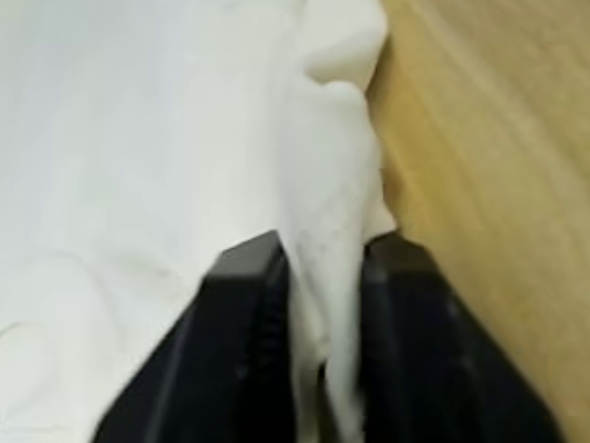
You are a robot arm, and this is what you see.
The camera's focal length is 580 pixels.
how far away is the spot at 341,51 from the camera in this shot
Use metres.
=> 0.107 m
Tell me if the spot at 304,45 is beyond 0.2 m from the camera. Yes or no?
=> no
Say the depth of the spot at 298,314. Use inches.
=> 3.3 in
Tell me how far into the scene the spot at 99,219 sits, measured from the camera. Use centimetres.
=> 15.3 cm
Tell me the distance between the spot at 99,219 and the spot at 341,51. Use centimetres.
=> 8.1 cm
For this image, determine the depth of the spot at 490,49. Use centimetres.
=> 10.0 cm
